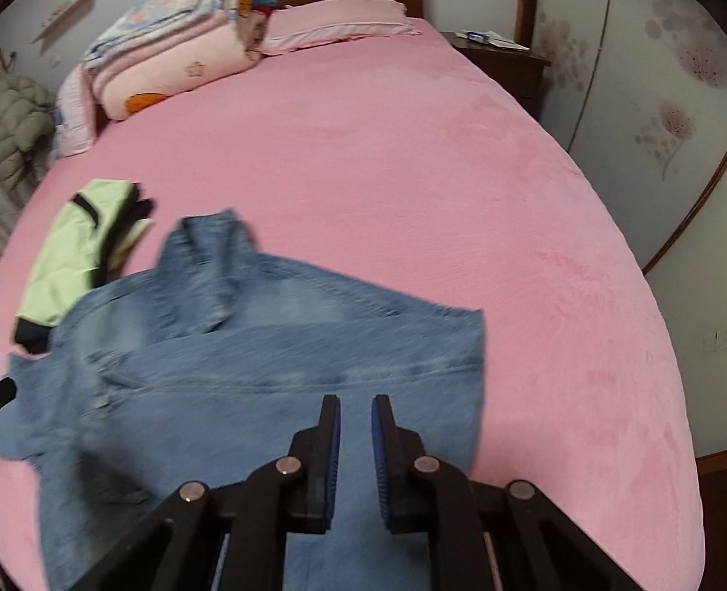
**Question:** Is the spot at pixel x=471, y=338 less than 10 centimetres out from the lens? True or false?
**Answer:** false

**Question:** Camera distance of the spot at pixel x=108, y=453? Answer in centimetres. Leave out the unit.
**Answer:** 22.5

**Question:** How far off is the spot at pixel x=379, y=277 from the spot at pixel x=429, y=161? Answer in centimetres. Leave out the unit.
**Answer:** 22.6

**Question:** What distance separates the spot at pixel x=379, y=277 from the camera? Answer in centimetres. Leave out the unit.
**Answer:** 32.9

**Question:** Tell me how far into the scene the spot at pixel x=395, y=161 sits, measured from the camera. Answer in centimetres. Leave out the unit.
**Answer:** 43.7

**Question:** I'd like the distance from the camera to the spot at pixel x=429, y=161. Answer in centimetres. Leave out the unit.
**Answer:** 43.3

